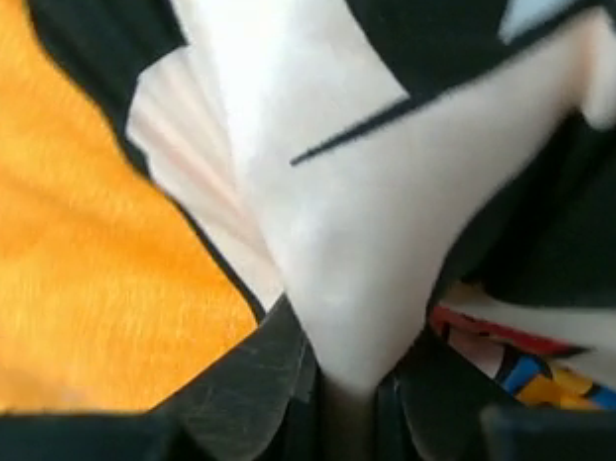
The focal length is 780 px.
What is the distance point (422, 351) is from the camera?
0.101 meters

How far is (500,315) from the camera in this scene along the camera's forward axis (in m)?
0.122

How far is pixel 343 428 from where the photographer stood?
0.104 meters

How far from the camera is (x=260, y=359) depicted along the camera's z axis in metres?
0.099

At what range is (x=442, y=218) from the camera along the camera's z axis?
0.104 metres

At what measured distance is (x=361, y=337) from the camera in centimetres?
10.3

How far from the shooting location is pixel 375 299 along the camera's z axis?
103 mm

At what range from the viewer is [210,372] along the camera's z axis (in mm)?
96
